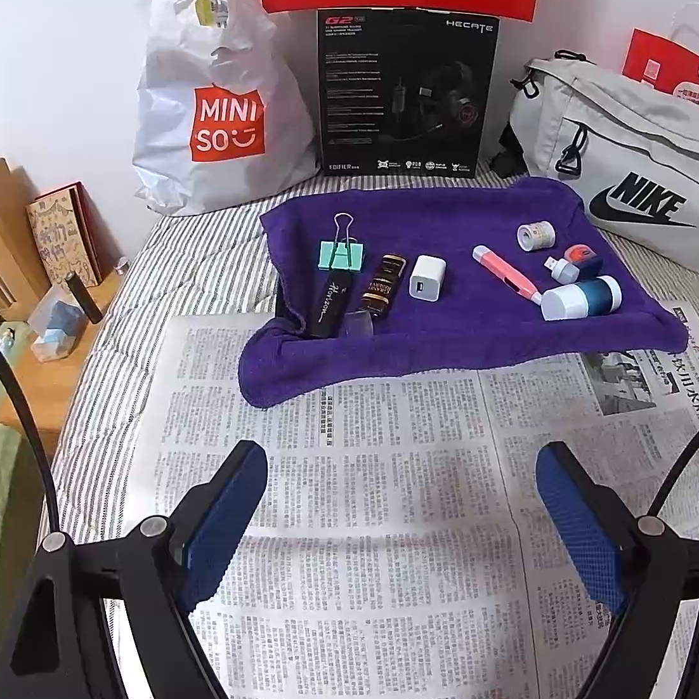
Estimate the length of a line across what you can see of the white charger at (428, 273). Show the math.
Physical size ≈ 4.0 cm
Edges: (421, 299), (433, 256)
Size in the image = √((433 − 421)² + (299 − 256)²) = 45 px
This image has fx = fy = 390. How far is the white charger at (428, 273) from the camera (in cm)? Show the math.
Distance = focal length × physical size / size in the image = 390 × 4.0 / 45 = 34.7 cm
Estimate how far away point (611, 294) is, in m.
0.318
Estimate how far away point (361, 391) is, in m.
0.292
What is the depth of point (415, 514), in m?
0.230
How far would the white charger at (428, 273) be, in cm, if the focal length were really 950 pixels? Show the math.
Distance = focal length × physical size / size in the image = 950 × 4.0 / 45 = 84.4 cm
